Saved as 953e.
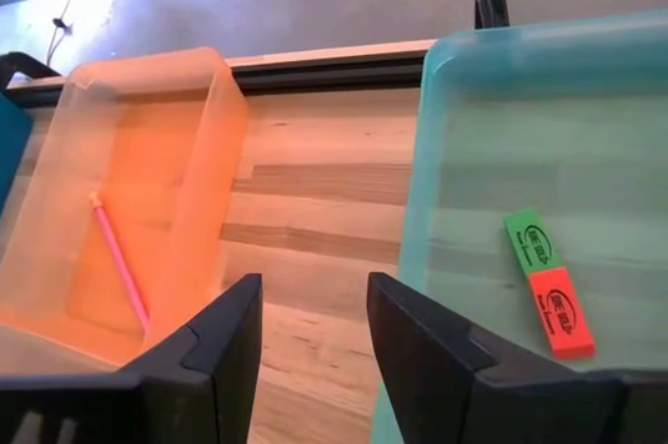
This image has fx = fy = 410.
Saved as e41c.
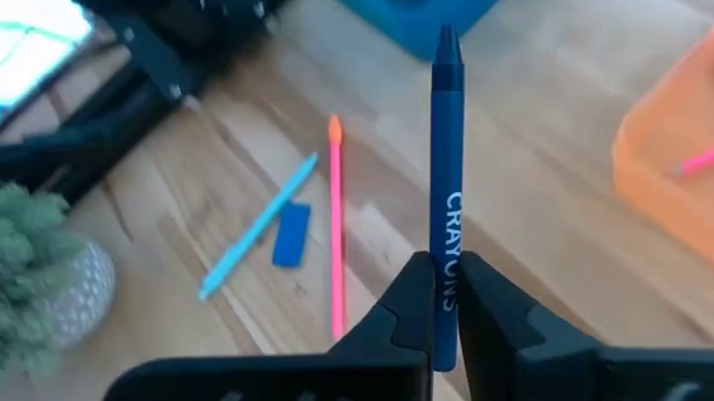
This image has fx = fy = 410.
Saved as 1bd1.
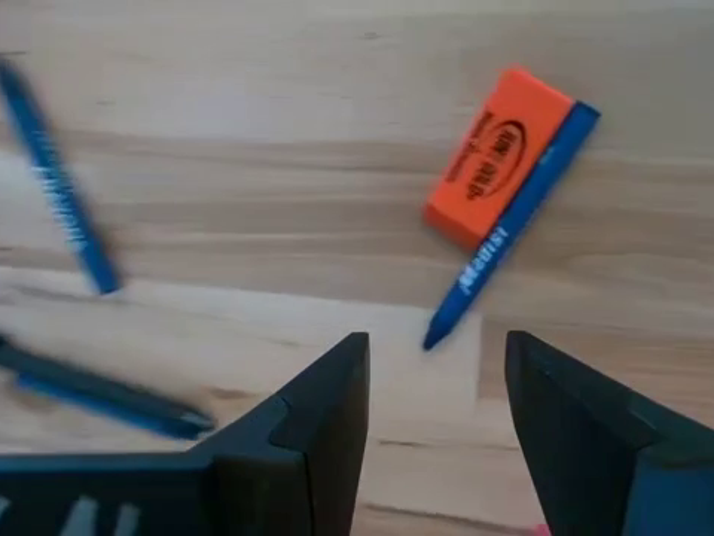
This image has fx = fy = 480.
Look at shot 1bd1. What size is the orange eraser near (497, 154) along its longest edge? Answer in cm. 4.9
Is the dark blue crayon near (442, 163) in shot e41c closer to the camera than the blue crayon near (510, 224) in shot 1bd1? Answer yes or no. Yes.
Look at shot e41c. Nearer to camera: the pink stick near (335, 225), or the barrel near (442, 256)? barrel
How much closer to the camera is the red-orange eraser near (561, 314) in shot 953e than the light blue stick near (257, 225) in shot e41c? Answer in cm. 9.5
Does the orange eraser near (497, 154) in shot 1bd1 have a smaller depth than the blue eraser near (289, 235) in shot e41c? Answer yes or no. Yes.
